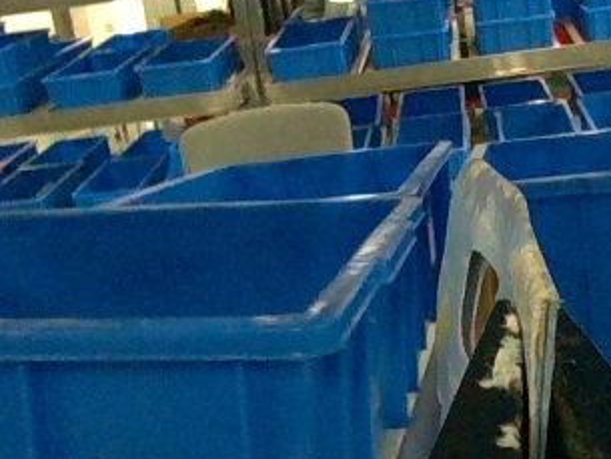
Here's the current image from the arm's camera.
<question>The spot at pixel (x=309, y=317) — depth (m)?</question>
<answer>0.366</answer>
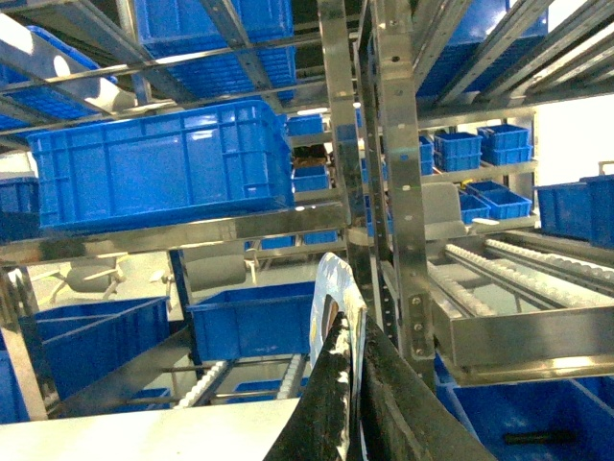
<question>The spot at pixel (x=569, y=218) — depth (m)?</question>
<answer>1.102</answer>
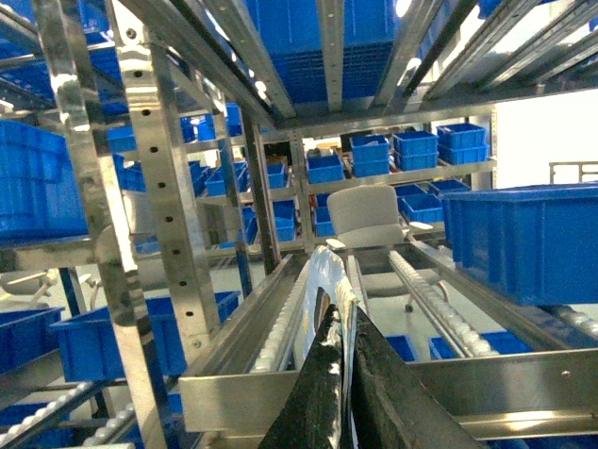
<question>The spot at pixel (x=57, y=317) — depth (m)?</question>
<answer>1.393</answer>
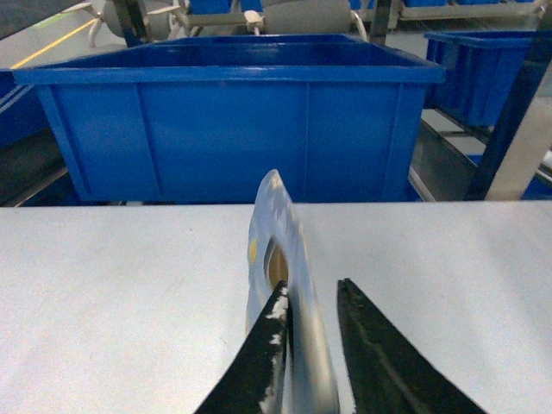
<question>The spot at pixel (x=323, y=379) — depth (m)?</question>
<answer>0.082</answer>
